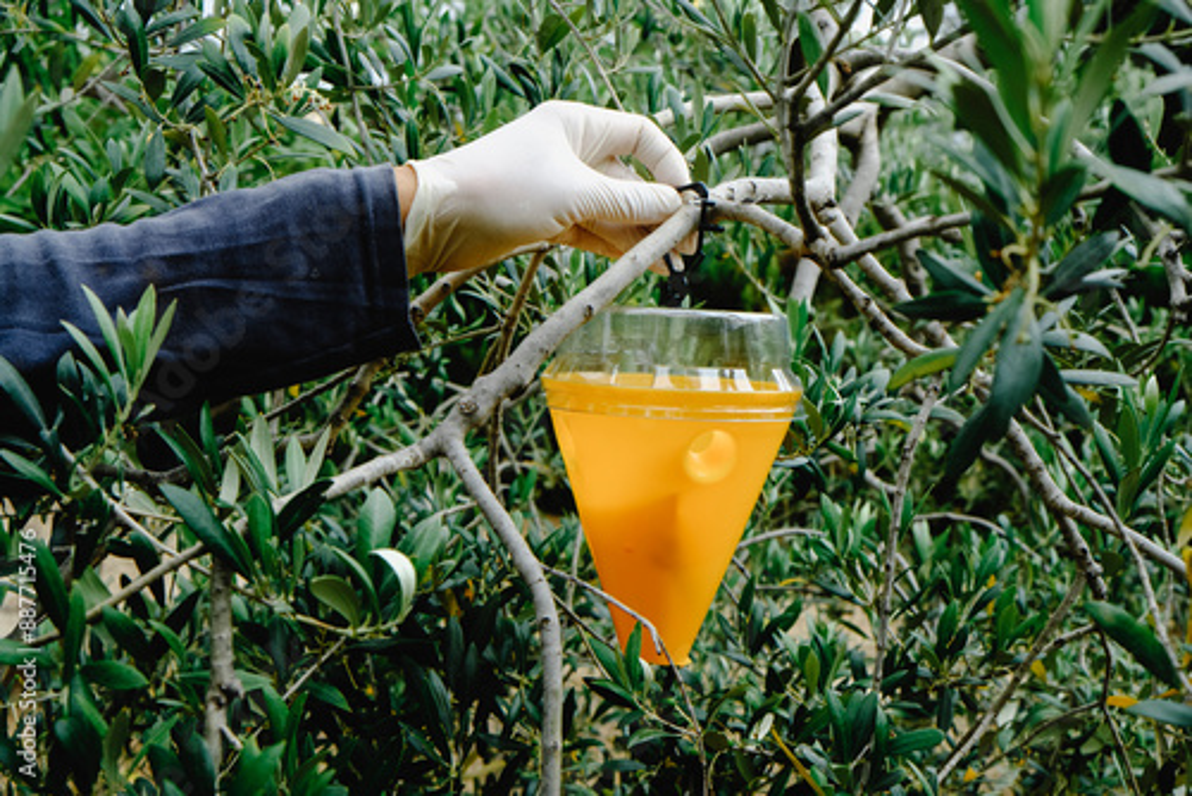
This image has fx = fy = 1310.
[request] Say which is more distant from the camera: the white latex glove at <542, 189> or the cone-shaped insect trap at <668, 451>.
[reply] That would be the white latex glove.
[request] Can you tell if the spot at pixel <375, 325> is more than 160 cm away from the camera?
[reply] no
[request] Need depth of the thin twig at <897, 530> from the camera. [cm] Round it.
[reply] Roughly 76 cm from the viewpoint.
